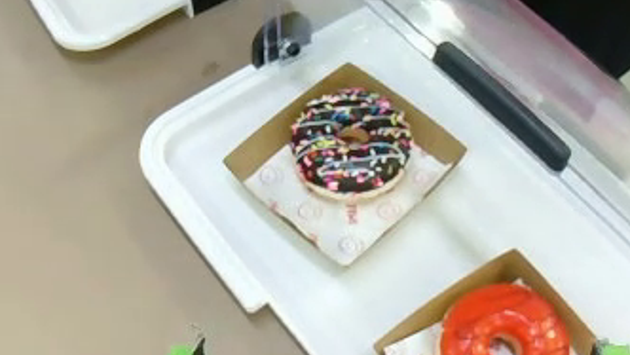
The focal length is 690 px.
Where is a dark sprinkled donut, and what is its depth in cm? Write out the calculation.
Position in the image: (352, 137)
Edges: (297, 160), (408, 127)
Size in the image = sqrt((408 - 297)**2 + (160 - 127)**2) = 116 px
Physical size ~ 8.8 cm
Distance from the camera = focal length * physical size / size in the image = 690 * 8.8 / 116 = 52.3 cm
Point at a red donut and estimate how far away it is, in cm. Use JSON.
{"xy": [503, 316], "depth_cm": 45.1}
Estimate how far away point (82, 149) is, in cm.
54.0
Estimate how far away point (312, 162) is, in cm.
51.1
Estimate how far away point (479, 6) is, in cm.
41.0
